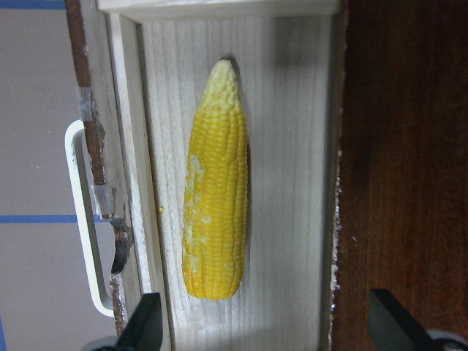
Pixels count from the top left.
Along the gripper's pointing direction, the white handle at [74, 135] lies ahead of the fingertips by 10.0 centimetres.
The sideways correction needed to align the end effector with the white handle is 13.3 centimetres to the left.
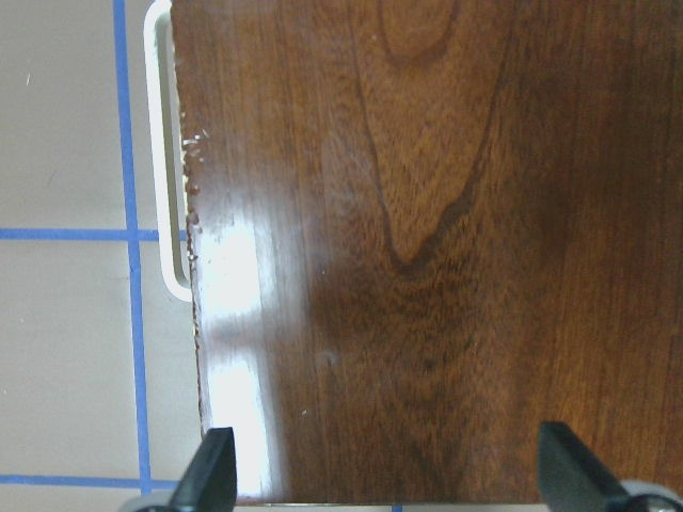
Along the gripper's pointing direction, the white handle lies ahead of the fingertips by 12.5 centimetres.
The sideways correction needed to align the end effector with the white handle is 11.4 centimetres to the left.
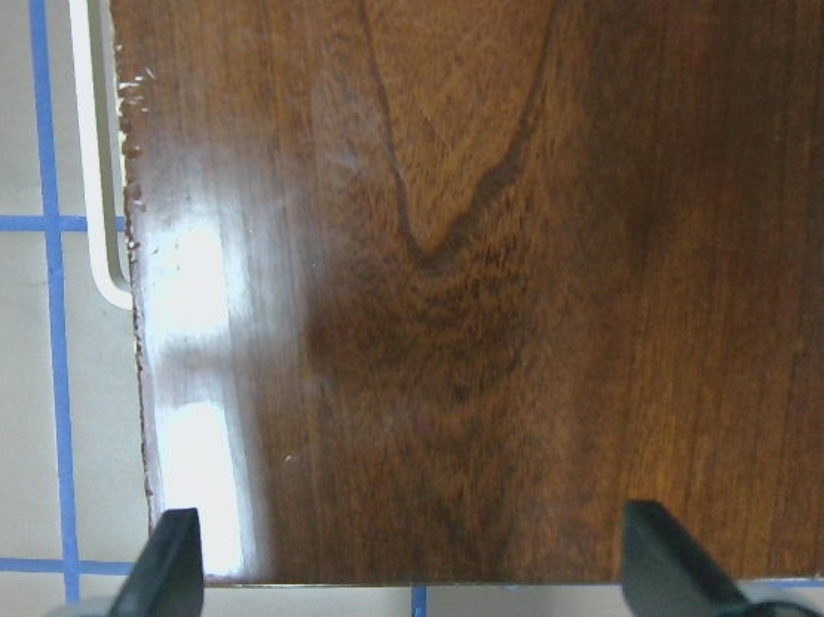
Along the gripper's pointing direction, the white handle lies ahead of the fingertips by 13.0 centimetres.
The sideways correction needed to align the end effector with the white handle is 11.7 centimetres to the left.
